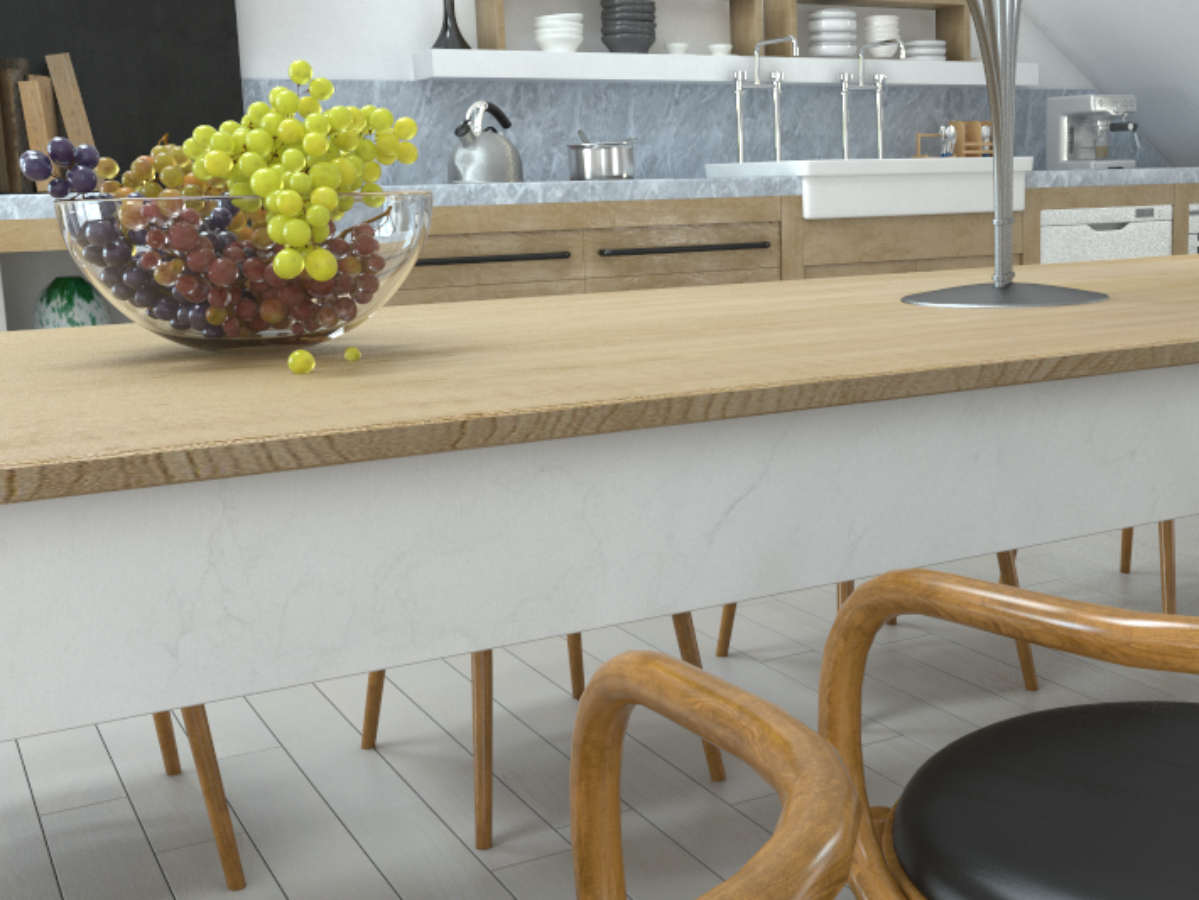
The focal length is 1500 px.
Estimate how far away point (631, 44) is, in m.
5.59
